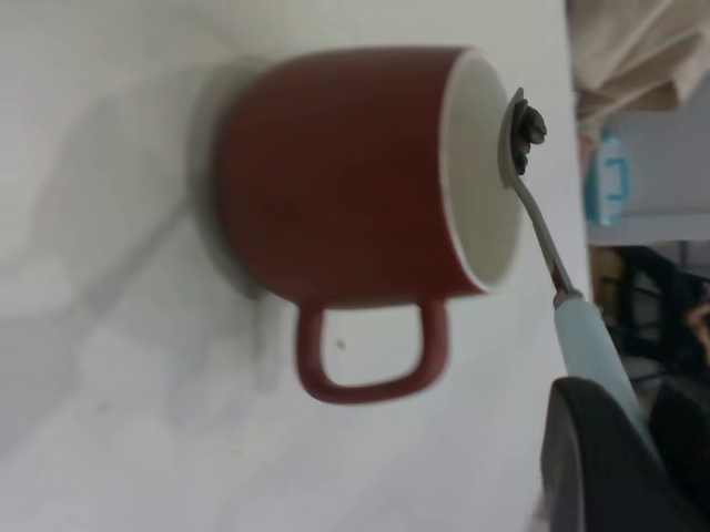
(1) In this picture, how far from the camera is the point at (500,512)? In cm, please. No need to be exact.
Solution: 51
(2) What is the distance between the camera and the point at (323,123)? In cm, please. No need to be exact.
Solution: 21
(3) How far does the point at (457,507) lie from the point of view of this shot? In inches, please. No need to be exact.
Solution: 17
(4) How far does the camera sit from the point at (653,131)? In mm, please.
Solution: 1356
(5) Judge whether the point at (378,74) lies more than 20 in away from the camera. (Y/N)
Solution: N
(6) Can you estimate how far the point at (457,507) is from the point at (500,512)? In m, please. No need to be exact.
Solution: 0.09
